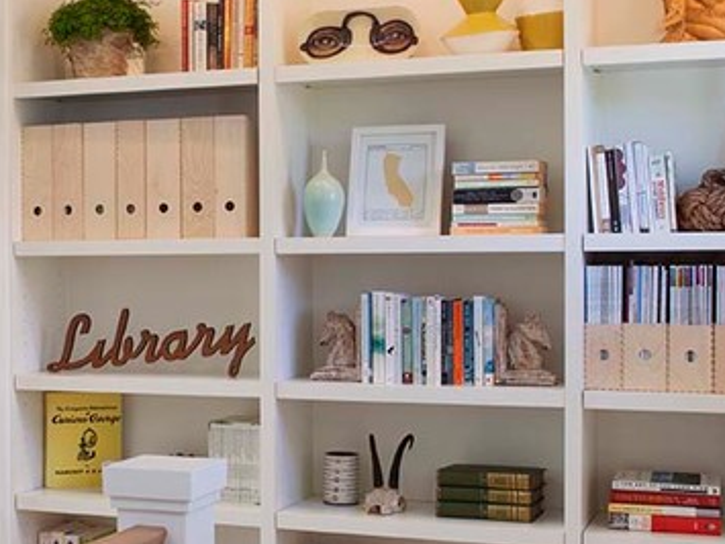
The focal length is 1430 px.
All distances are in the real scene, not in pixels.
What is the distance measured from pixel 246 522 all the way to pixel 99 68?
1123 mm

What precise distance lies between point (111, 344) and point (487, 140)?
3.41 feet

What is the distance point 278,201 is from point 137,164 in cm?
37

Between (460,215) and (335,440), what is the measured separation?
2.14ft

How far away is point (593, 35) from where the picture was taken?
3295 mm

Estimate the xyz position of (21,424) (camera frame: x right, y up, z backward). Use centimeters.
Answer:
(-83, -37, -341)

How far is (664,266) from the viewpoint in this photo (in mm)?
3071

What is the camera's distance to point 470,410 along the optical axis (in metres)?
3.35

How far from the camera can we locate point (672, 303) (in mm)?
3051

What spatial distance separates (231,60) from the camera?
3.33 metres

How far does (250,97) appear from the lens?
3.49 meters

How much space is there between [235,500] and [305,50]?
105 cm

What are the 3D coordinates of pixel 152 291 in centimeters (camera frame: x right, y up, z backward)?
(-53, -5, -357)

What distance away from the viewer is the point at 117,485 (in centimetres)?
191

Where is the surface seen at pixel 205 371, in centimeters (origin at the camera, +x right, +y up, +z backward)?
(-39, -24, -351)

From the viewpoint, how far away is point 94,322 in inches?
142

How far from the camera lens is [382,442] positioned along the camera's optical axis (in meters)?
3.44

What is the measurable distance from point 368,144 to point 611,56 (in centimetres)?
57
